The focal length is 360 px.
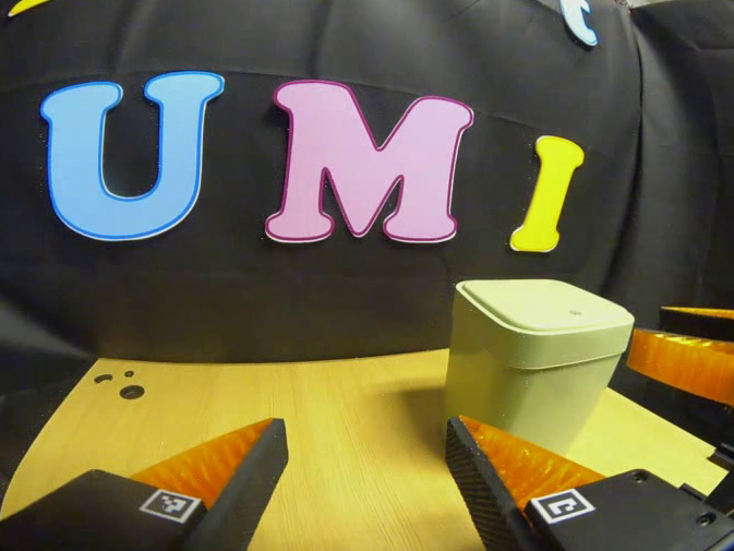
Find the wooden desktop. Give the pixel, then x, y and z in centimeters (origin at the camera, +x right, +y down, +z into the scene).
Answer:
(337, 433), at (-4.6, 29.0, 51.0)

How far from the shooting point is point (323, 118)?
48.4 cm

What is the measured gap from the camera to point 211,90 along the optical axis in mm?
415

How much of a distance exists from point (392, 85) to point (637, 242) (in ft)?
2.654

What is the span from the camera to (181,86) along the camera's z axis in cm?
39.8

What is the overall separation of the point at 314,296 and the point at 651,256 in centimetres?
93.9

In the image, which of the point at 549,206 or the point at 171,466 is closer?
the point at 171,466

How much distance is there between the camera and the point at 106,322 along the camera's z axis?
21.51 inches

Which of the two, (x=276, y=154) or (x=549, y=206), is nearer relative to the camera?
(x=276, y=154)

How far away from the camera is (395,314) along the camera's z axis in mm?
700

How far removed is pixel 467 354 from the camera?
0.432 meters

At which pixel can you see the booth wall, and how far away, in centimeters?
[315,292], 63.3 centimeters

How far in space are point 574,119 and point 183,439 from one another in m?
1.042

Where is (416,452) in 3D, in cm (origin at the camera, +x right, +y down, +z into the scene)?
(7.6, 30.6, 46.7)

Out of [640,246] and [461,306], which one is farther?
[640,246]

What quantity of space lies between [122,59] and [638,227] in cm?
124.0

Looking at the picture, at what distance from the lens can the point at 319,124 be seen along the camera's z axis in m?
0.487

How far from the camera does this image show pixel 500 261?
0.680 metres

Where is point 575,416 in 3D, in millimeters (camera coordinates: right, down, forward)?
(273, 208, 362)
